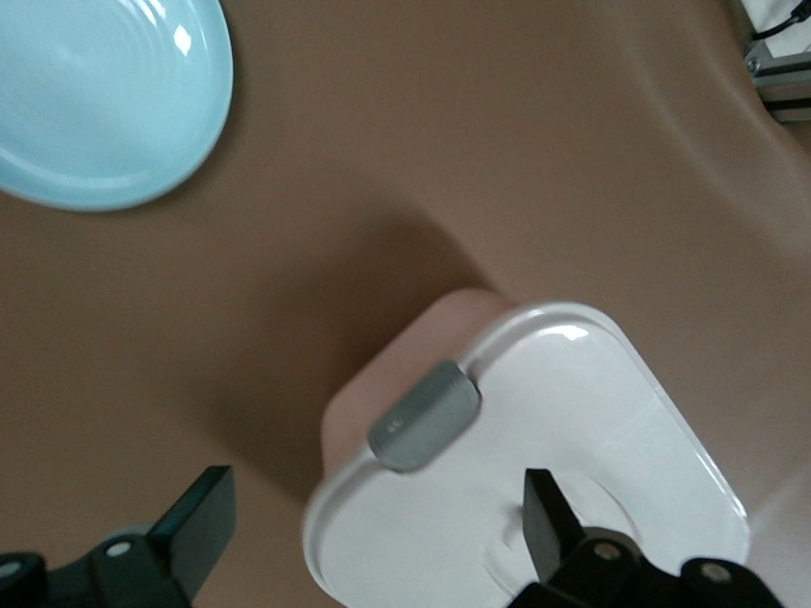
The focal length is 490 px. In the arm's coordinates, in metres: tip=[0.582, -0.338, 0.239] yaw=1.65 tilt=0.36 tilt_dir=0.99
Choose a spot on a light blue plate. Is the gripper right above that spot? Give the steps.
Light blue plate: pixel (117, 85)
Going straight down, the gripper lands at: (308, 300)
Gap right in the image ~ -0.109 m
Gap up in the image ~ 0.154 m
Image right, in the arm's axes = (cos(yaw), sin(yaw)) = (cos(1.65), sin(1.65)) = (-0.079, 0.997)
Image up, in the arm's axes = (-sin(yaw), cos(yaw)) = (-0.997, -0.079)
Move = gap right * image right + gap up * image up = -0.109 * (-0.079, 0.997) + 0.154 * (-0.997, -0.079) = (-0.145, -0.121) m
Goal = tip + move = (0.582, -0.338) + (-0.145, -0.121) = (0.437, -0.459) m
Length of the move = sqrt((-0.145)**2 + (-0.121)**2) = 0.189 m
Lined up (within 0.02 m)? 0.189 >= 0.02, so no
